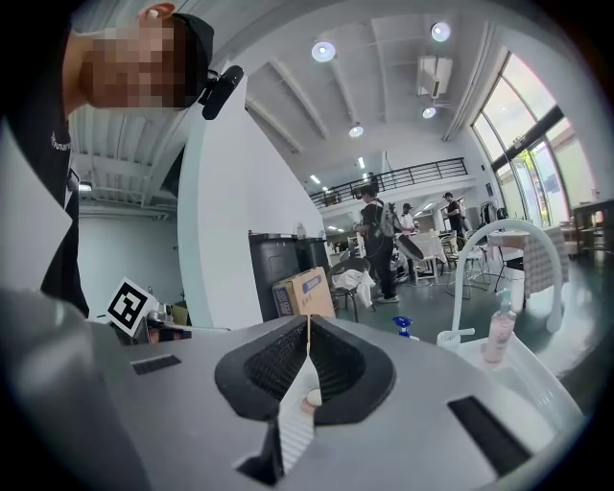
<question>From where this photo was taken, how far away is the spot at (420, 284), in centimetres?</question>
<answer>201.3 centimetres</answer>
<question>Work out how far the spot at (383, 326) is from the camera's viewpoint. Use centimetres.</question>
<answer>121.5 centimetres</answer>
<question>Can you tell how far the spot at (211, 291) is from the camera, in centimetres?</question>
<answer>44.5 centimetres</answer>
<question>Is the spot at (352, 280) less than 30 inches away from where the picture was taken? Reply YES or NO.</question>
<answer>NO</answer>
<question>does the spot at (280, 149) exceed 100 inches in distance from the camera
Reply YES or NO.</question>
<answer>YES</answer>
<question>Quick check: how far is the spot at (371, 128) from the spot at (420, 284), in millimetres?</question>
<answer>5984 millimetres</answer>
